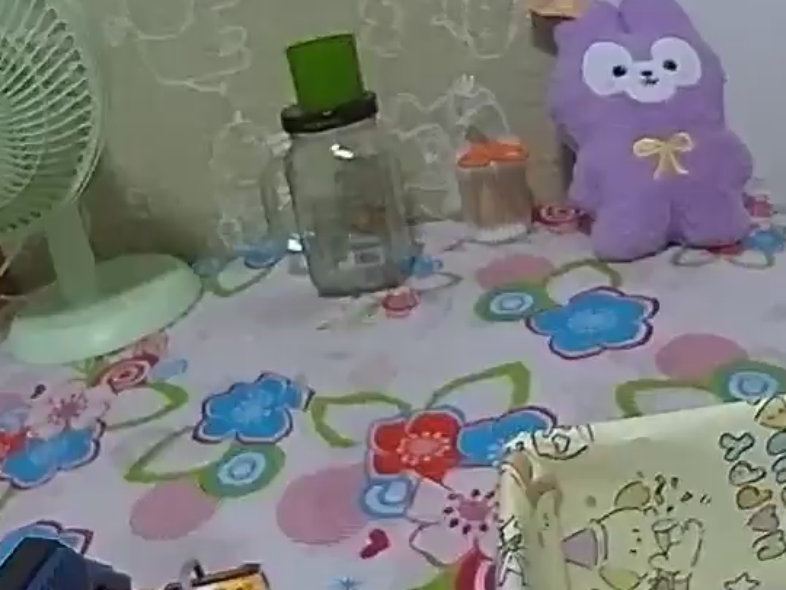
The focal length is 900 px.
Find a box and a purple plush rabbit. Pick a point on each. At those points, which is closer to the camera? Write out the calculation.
Box: pixel (738, 507), depth: about 28.8 cm
Purple plush rabbit: pixel (641, 86), depth: about 64.1 cm
Depths: 28.8 < 64.1
Closer: box
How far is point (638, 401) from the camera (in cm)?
47.5
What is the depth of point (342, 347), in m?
0.589
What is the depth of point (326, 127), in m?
0.618
